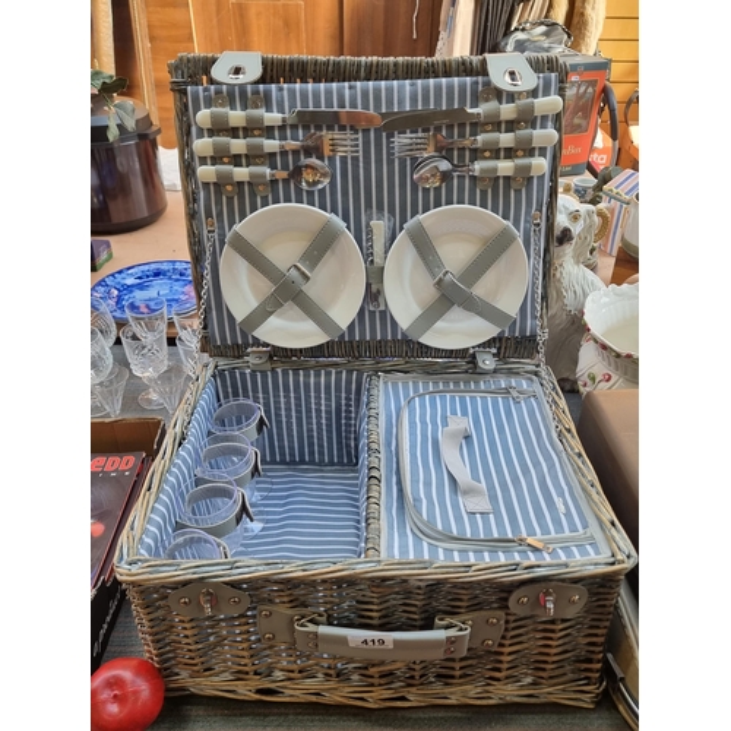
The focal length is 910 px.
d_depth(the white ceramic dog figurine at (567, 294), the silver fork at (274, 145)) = 20.2 cm.
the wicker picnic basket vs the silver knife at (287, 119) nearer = The wicker picnic basket.
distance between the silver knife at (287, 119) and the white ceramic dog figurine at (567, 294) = 44.8 cm.
